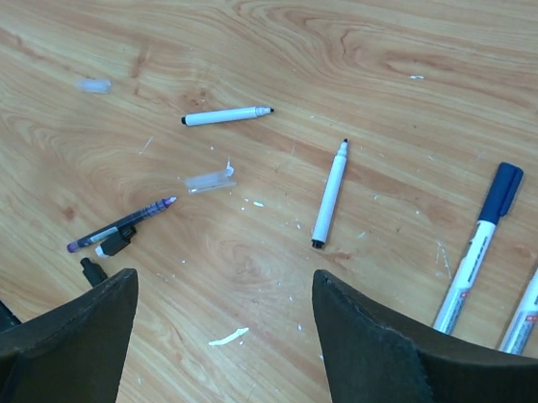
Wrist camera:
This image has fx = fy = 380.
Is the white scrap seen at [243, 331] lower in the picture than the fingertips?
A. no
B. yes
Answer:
B
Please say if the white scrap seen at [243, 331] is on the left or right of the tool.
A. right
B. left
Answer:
A
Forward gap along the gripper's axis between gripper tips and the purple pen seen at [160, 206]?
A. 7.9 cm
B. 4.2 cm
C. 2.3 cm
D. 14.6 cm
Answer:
D
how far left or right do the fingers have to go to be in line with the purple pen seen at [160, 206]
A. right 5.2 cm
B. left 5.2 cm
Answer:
B
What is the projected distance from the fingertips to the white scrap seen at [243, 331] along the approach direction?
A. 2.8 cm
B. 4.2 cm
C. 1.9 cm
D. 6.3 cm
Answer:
B
